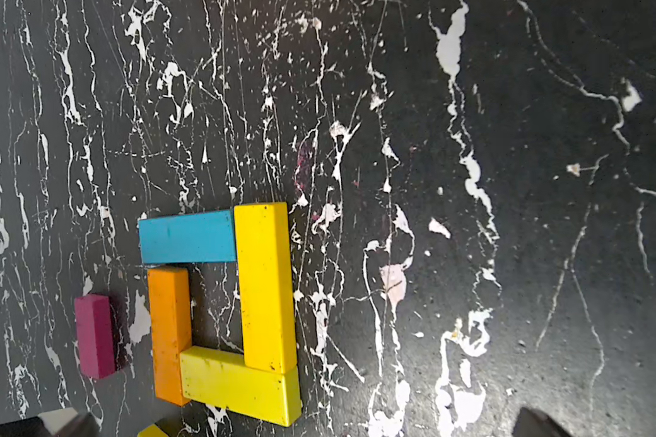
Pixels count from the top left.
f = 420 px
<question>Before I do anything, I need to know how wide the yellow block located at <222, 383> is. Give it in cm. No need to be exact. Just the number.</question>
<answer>3</answer>
